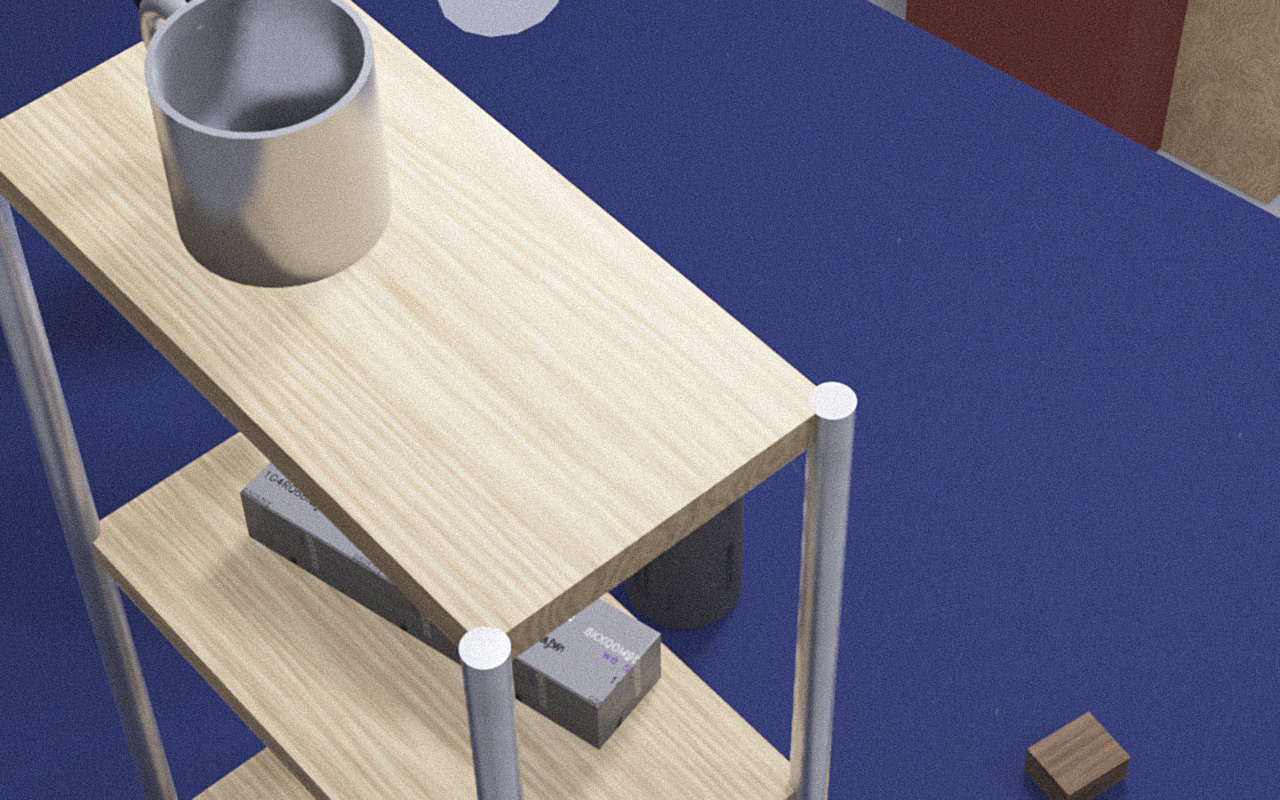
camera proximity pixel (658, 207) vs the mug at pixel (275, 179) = the mug at pixel (275, 179)
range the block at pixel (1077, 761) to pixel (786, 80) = 1.8ft
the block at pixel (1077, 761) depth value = 4.6ft
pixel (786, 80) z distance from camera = 5.8ft
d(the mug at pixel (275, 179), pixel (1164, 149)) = 6.4ft
